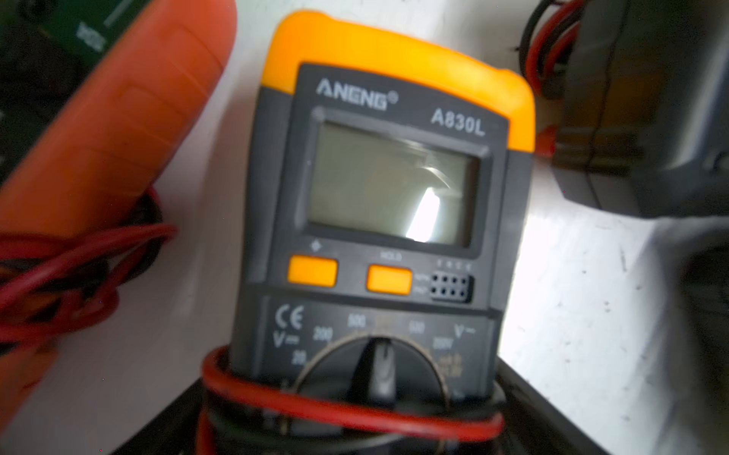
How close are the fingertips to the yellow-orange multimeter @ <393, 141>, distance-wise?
3.0 inches away.
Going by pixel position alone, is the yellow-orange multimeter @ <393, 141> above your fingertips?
Yes.
